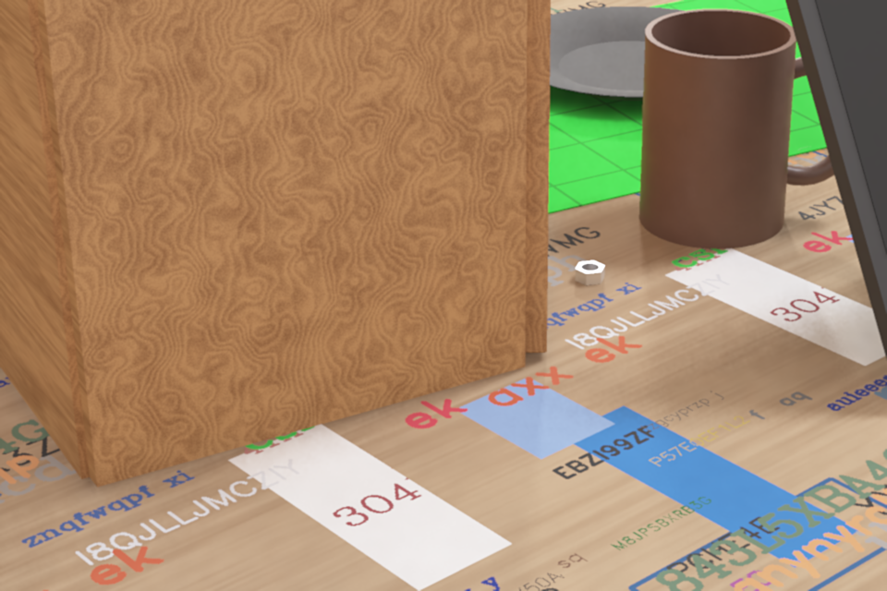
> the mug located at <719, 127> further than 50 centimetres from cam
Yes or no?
Yes.
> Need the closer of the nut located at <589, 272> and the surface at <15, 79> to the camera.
surface at <15, 79>
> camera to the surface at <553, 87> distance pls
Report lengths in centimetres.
120.2
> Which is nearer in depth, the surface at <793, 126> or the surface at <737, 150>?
surface at <737, 150>
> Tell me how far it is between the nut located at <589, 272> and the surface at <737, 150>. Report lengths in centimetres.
9.6
